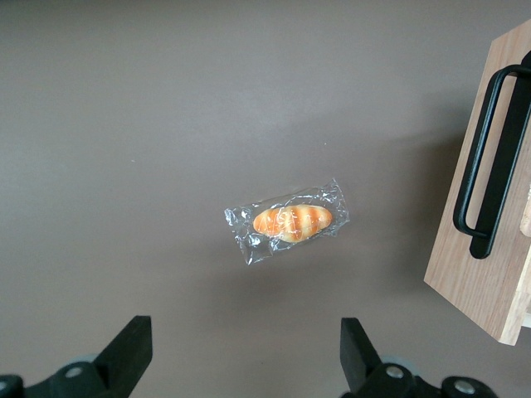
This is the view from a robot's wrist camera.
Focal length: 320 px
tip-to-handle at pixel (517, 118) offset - Right by 0.249 m, up by 0.108 m, forward by 0.157 m
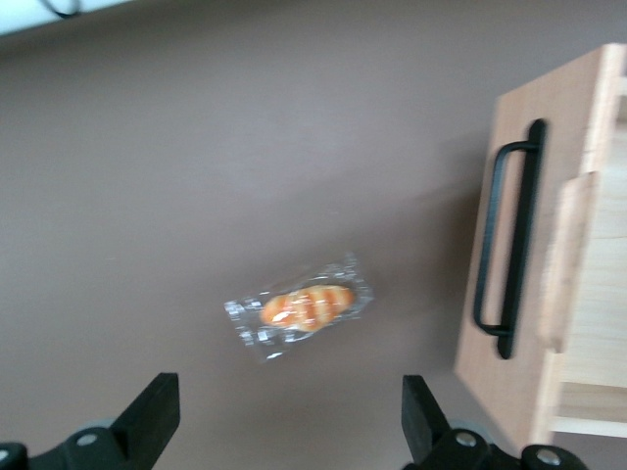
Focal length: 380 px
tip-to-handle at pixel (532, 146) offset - Right by 0.195 m, up by 0.104 m, forward by 0.173 m
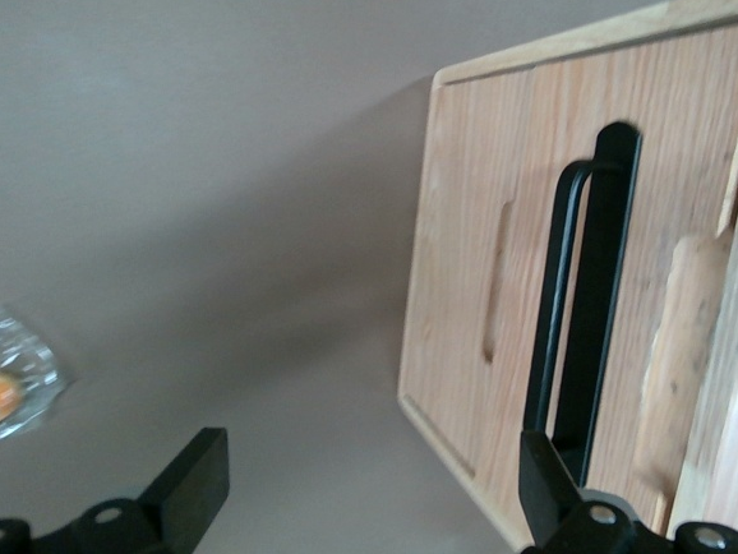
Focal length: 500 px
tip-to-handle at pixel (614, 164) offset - Right by 0.119 m, up by 0.083 m, forward by 0.103 m
